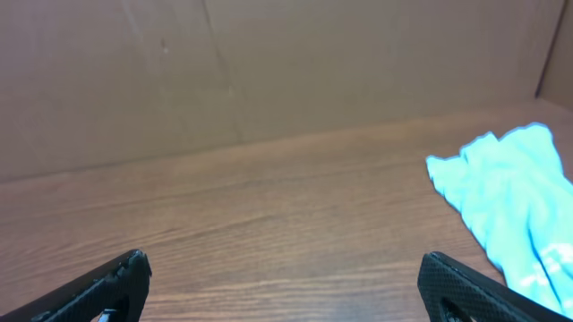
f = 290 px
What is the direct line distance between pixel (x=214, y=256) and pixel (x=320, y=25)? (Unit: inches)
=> About 17.6 in.
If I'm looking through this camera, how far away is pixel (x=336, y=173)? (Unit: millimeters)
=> I'd say 526 mm.
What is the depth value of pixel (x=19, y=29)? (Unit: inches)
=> The depth is 21.1 in.
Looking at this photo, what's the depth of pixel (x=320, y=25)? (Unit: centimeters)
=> It's about 54.9 cm away.
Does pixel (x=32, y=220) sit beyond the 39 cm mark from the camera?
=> Yep.
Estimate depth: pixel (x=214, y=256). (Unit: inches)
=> 16.2 in from the camera.
